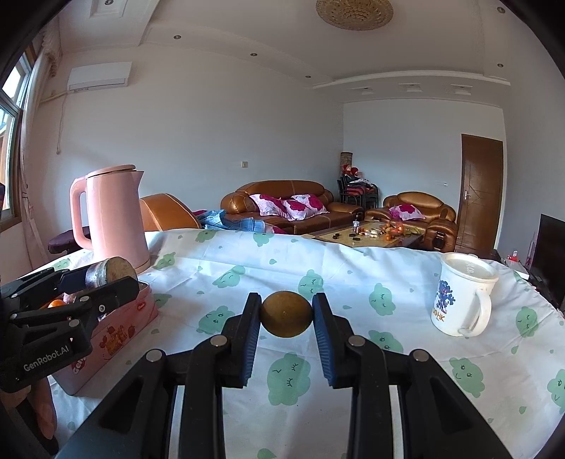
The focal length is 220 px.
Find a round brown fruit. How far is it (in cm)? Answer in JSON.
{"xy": [287, 313], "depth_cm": 10.5}
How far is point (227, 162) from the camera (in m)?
2.703
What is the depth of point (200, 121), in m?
2.276
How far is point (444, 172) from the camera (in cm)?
300.1
